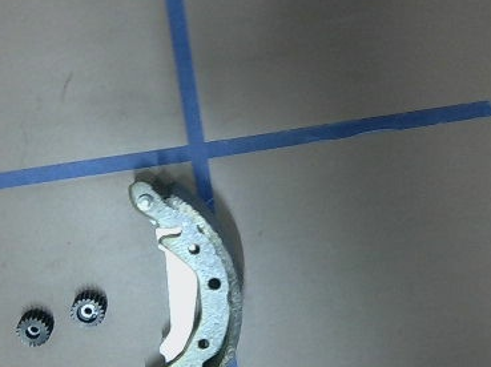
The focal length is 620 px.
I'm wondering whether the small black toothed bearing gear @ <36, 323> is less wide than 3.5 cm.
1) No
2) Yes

2)

